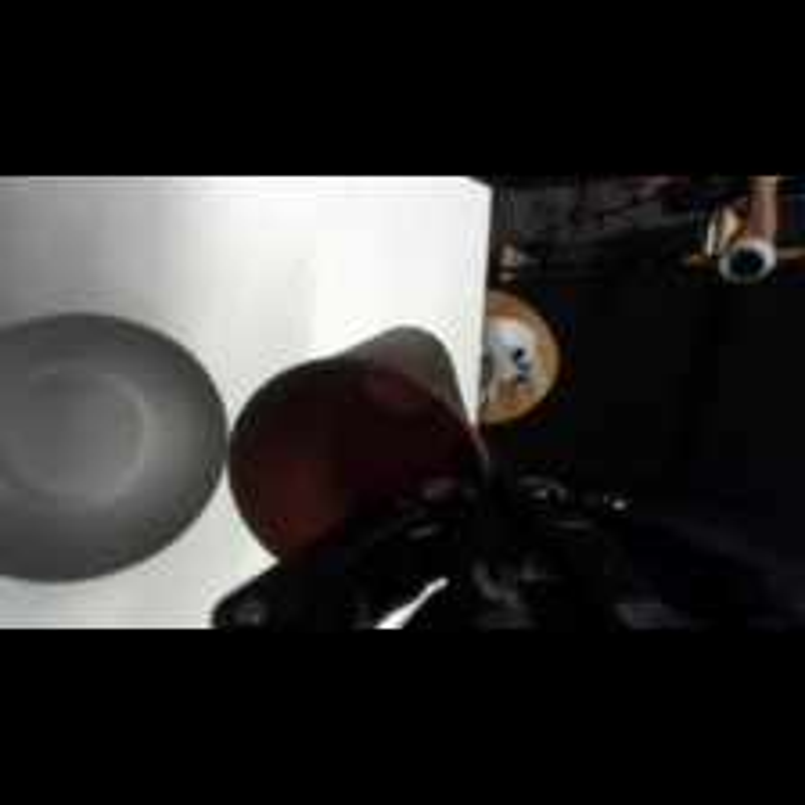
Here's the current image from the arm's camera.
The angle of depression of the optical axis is 47°.
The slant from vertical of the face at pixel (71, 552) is 26°.
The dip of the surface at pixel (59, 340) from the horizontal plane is 61°.
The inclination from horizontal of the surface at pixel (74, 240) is 0°.
